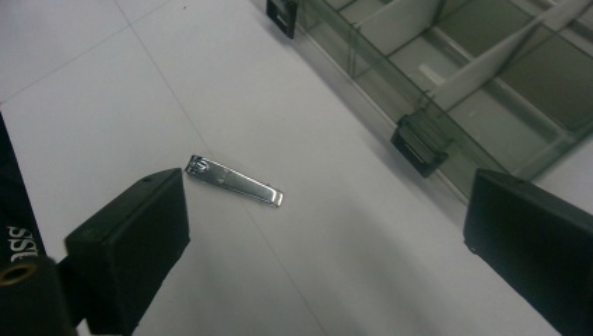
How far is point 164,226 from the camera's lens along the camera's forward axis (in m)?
0.079

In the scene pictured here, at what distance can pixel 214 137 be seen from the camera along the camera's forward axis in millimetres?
183

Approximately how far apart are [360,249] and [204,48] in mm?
164

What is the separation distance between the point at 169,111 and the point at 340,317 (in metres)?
0.155

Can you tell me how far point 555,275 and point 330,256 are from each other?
3.82 inches

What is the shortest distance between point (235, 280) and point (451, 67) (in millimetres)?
170

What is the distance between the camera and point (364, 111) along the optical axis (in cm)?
17.6

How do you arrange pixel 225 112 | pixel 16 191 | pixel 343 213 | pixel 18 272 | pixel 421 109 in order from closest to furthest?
pixel 18 272 < pixel 421 109 < pixel 343 213 < pixel 225 112 < pixel 16 191

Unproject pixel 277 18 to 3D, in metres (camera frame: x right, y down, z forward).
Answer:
(-0.012, -0.094, 0.191)

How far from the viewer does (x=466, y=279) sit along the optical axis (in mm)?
141

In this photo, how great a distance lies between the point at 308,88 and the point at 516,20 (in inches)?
4.23

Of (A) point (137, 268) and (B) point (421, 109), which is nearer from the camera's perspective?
(A) point (137, 268)

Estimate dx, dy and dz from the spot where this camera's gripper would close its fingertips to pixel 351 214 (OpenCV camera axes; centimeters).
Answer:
(2.0, 1.8, 4.5)

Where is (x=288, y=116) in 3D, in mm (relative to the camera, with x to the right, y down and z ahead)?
(-4, -30, 181)

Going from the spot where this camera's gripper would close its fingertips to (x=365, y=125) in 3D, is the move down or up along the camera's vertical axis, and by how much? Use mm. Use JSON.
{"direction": "up", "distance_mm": 31}

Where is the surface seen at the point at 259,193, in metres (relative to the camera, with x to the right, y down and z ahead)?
(-0.020, 0.014, 0.165)

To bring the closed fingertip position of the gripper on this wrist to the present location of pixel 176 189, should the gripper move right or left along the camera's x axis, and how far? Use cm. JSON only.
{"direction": "left", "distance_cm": 4.2}

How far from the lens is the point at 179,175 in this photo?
88 millimetres

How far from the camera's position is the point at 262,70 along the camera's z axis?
195mm

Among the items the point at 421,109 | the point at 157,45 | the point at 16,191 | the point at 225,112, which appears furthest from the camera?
the point at 16,191

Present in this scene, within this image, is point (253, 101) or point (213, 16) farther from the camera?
point (213, 16)

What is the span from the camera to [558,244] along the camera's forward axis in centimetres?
6.6

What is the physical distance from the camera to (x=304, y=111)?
181 millimetres

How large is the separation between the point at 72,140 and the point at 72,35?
9.1cm

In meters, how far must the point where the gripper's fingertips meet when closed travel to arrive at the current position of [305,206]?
0.052

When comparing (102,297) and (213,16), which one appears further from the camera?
(213,16)

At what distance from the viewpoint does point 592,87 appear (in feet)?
0.427
